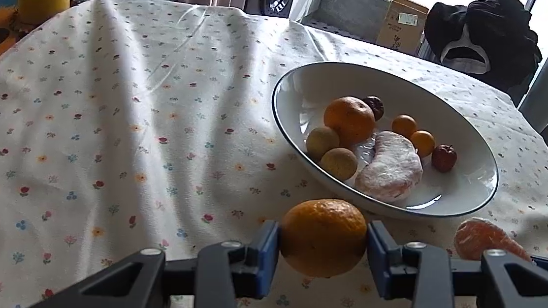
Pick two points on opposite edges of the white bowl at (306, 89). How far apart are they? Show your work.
Real span ≈ 19.9 cm
Edges: (274, 89), (491, 198)
Span in the image = √((491 − 274)² + (198 − 89)²) = 243 px
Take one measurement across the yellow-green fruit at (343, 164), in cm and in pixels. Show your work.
Real span ≈ 2.6 cm
Edges: (326, 152), (355, 173)
Span in the image = √((355 − 326)² + (173 − 152)²) = 36 px
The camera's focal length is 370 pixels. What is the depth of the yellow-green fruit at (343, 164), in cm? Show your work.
Distance from the camera = focal length × real span / span in the image = 370 × 2.6 / 36 = 26.7 cm
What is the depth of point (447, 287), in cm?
7.6
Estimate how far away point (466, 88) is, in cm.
56.0
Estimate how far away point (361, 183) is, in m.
0.275
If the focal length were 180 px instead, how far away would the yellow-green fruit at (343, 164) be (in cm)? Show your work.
Distance from the camera = focal length × real span / span in the image = 180 × 2.6 / 36 = 13.0 cm
